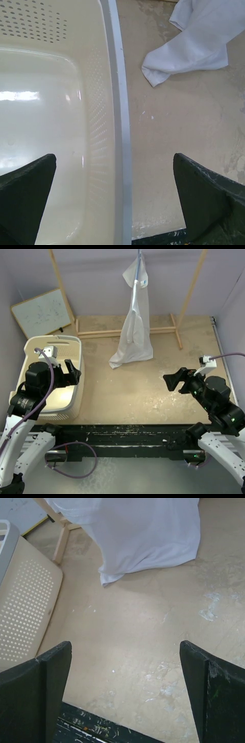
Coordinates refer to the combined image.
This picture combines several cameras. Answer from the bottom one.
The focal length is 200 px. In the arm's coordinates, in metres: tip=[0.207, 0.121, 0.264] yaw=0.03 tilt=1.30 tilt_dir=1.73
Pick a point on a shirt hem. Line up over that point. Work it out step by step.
Shirt hem: pixel (138, 539)
Where the gripper would land: (188, 678)
Gap right in the picture ~ -0.057 m
Gap up in the picture ~ 0.288 m
Picture right, in the arm's axes = (cos(yaw), sin(yaw)) = (cos(0.03), sin(0.03)) = (1.000, 0.030)
Picture up, in the arm's axes = (-sin(yaw), cos(yaw)) = (-0.030, 1.000)
Move = gap right * picture right + gap up * picture up = -0.057 * (1.000, 0.030) + 0.288 * (-0.030, 1.000) = (-0.066, 0.286) m
Goal = tip + move = (0.207, 0.121) + (-0.066, 0.286) = (0.141, 0.407) m
Length of the move = sqrt((-0.066)**2 + 0.286**2) = 0.294 m
Lined up to begin with (within 0.02 m)? 0.294 >= 0.02, so no
